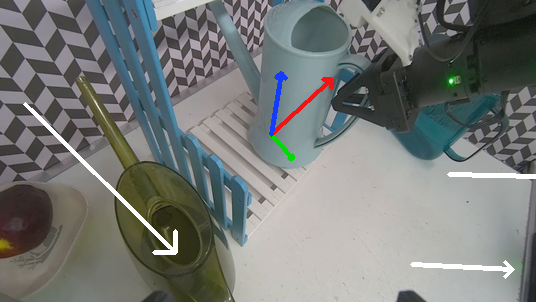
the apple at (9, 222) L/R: Left.
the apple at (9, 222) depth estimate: 0.284 m.
